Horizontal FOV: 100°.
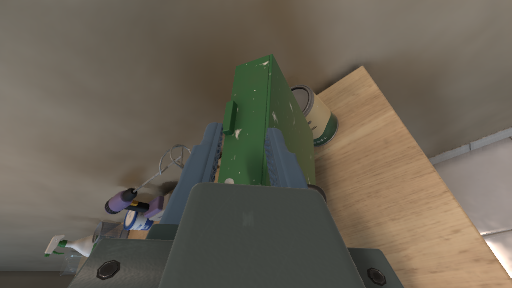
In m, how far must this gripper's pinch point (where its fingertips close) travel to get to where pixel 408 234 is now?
0.36

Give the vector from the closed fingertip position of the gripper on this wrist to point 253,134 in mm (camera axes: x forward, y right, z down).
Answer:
(54, 7, -3)

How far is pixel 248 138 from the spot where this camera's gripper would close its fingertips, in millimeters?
55

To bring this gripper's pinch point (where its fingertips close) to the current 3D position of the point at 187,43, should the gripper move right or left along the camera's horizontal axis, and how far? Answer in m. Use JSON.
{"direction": "left", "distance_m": 0.139}

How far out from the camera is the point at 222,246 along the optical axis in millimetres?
35

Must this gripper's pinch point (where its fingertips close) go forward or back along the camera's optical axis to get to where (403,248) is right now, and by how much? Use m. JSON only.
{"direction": "forward", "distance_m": 0.186}

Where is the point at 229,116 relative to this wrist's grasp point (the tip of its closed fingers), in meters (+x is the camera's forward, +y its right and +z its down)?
(0.068, -0.020, -0.023)

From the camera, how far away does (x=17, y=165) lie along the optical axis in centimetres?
73.0

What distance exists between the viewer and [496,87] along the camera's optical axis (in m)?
0.69

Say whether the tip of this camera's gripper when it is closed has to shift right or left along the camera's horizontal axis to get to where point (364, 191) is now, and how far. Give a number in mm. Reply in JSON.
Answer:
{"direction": "right", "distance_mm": 225}

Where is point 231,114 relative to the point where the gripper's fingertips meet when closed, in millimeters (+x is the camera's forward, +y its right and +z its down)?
(68, -18, -25)

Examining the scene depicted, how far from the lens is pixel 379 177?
420 mm

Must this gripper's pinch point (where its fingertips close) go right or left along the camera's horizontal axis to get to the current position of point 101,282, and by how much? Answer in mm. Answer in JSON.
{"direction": "left", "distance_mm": 25}

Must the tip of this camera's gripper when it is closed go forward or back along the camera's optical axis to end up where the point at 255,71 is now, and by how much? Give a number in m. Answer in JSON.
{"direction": "forward", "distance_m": 0.097}

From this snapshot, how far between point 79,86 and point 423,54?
34.02 inches

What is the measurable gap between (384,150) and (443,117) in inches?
22.38

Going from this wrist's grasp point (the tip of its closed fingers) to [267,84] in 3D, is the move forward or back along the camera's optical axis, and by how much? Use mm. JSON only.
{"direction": "forward", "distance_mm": 78}

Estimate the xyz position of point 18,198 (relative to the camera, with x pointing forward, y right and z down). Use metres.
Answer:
(0.904, -0.995, 0.228)

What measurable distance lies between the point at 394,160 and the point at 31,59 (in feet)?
2.52

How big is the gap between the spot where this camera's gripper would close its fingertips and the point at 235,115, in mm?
81
